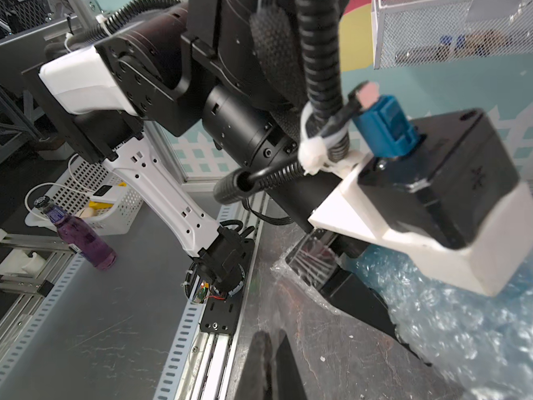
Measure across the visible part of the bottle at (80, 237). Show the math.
Actual size ≈ 21.3 cm
Edges: (37, 199), (111, 264)
Apparent size = √((111 − 37)² + (264 − 199)²) = 98 px
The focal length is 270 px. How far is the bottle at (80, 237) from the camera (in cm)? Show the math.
Depth = focal length × actual size / apparent size = 270 × 21.3 / 98 = 58.7 cm
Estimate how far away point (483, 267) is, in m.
0.075
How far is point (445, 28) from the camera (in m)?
0.346
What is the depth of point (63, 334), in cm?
57.6
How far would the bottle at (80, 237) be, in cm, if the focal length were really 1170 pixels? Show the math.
Depth = focal length × actual size / apparent size = 1170 × 21.3 / 98 = 254.3 cm
